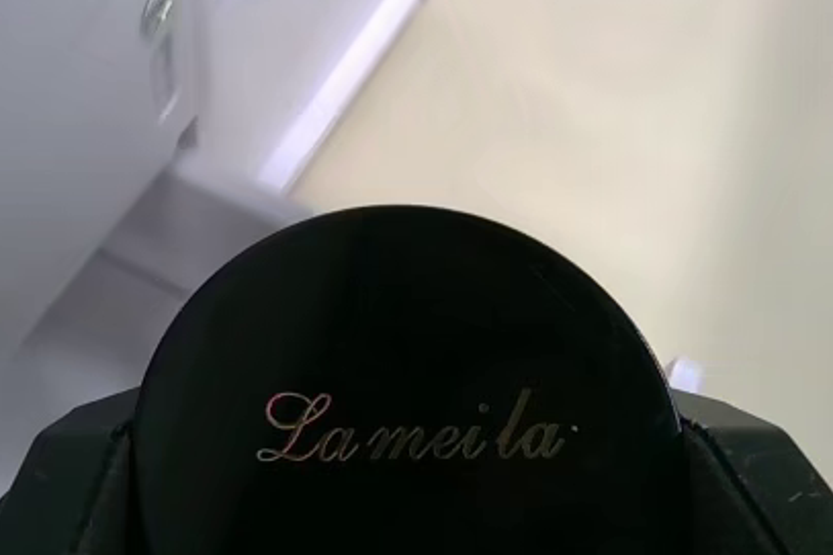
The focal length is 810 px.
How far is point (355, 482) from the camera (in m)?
0.074
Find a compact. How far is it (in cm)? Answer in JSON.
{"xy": [410, 465], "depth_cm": 7.4}
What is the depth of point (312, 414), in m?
0.074
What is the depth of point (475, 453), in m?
0.075
